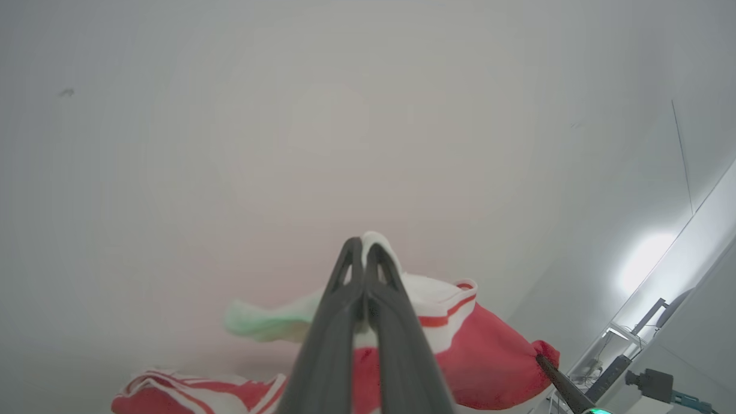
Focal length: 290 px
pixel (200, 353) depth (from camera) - 320 mm
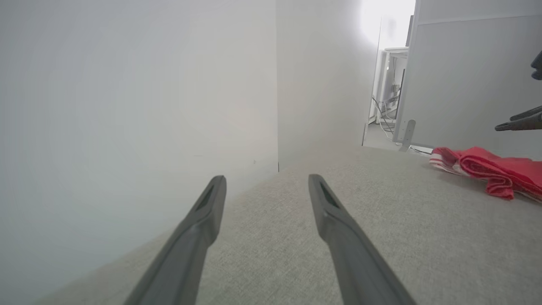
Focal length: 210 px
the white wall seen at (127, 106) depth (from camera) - 315 mm
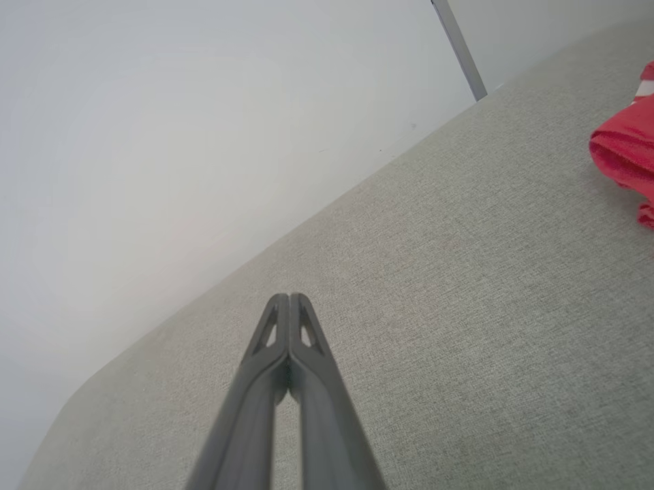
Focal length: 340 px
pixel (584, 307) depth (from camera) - 178 mm
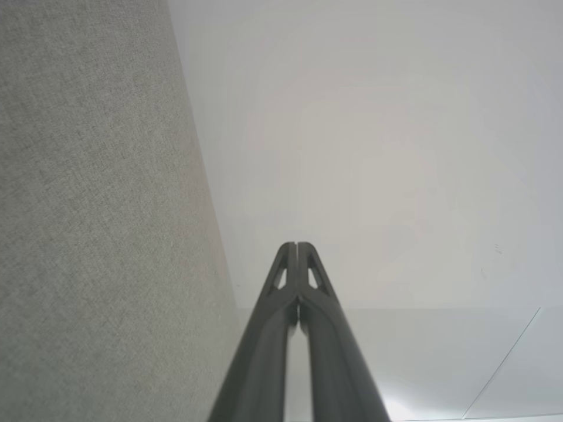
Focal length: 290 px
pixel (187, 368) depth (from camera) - 309 mm
